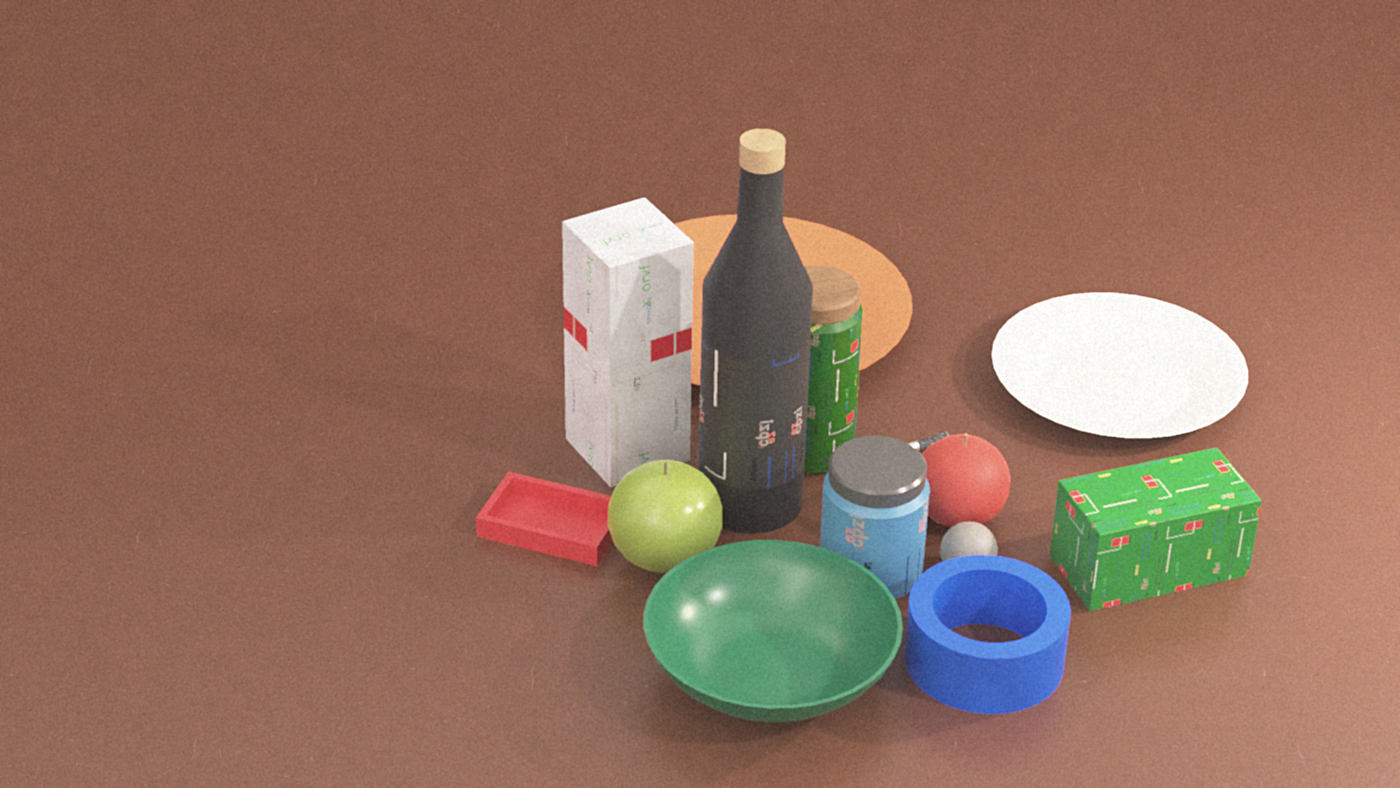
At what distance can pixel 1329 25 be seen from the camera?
8.360 feet

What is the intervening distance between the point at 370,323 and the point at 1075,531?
60.8 cm

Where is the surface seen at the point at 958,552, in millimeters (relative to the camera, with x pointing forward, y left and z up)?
(1833, -179, -109)

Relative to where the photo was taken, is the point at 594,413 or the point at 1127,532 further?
the point at 594,413

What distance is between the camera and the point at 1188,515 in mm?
1809

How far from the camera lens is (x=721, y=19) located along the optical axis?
99.90 inches

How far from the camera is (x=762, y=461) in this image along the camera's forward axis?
185.7cm

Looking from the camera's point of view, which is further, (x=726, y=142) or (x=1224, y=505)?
(x=726, y=142)

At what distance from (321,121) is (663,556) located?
2.370 ft

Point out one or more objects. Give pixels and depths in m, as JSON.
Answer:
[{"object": "tray", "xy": [547, 518], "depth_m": 1.899}, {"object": "box", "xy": [1154, 528], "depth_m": 1.804}]

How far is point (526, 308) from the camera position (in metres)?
2.125

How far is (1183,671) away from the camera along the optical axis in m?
1.780

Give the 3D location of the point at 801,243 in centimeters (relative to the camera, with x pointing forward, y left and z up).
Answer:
(218.6, -8.4, 12.4)

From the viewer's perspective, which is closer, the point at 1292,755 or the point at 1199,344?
the point at 1292,755

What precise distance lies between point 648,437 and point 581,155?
0.468 meters

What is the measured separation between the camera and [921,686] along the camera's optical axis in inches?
69.30

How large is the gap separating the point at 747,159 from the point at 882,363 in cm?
36.7

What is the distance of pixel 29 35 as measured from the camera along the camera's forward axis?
97.96 inches
